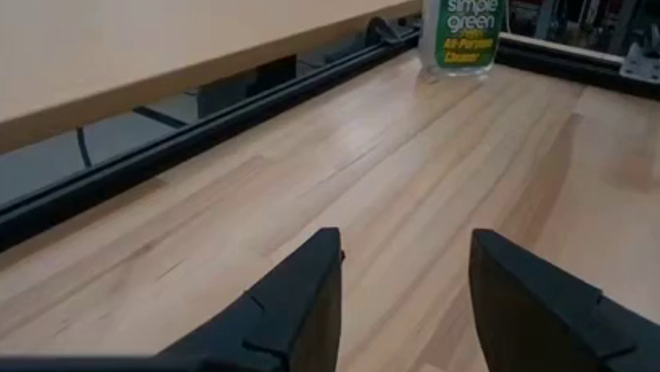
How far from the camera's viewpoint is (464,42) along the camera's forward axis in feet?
2.067

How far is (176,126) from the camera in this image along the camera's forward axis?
474mm

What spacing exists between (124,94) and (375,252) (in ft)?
0.904

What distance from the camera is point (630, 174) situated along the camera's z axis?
1.454 ft

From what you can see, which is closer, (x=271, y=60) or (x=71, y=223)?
(x=71, y=223)

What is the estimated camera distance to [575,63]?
0.669 m

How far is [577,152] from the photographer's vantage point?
0.477 meters

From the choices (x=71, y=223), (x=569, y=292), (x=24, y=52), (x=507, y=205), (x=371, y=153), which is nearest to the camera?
(x=569, y=292)

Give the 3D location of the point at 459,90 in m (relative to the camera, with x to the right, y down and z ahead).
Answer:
(0.153, -0.112, 0.602)

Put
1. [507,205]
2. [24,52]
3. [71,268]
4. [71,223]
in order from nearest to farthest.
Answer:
1. [71,268]
2. [71,223]
3. [507,205]
4. [24,52]

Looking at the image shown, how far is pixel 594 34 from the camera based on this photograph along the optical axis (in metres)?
3.286

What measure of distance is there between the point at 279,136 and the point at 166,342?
243mm

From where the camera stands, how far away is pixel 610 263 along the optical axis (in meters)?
0.337

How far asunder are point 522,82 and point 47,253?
544mm

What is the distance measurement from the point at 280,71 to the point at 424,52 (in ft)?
0.596

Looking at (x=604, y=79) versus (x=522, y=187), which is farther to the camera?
(x=604, y=79)

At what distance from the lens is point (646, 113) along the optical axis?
571 mm

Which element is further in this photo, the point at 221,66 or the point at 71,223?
the point at 221,66

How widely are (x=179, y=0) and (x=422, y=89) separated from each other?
0.381 m

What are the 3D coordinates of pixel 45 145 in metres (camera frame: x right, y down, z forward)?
(-0.230, -0.033, 0.438)

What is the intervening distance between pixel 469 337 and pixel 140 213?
0.231m

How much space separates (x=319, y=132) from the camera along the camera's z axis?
19.23 inches

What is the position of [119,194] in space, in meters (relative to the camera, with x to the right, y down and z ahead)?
(-0.150, 0.005, 0.385)
